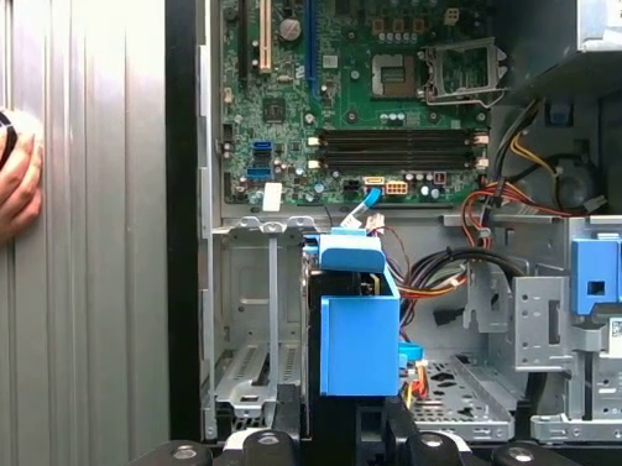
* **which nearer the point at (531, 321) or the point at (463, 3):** point at (531, 321)
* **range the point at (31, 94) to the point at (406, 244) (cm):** 39.3
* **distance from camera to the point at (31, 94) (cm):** 47.0
